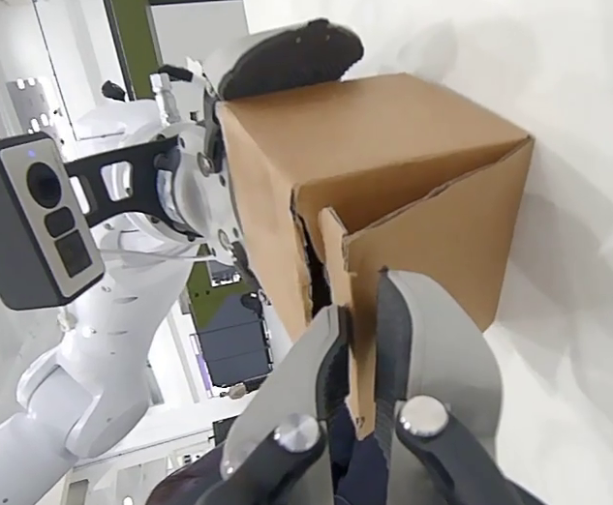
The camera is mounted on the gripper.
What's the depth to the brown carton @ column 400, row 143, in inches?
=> 5.5 inches
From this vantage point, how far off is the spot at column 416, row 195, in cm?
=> 13.4 centimeters
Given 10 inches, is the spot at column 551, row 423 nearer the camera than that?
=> Yes
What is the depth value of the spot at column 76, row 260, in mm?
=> 212 millimeters
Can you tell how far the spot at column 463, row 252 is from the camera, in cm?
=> 14.5 centimeters
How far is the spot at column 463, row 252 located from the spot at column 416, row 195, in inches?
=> 1.0 inches
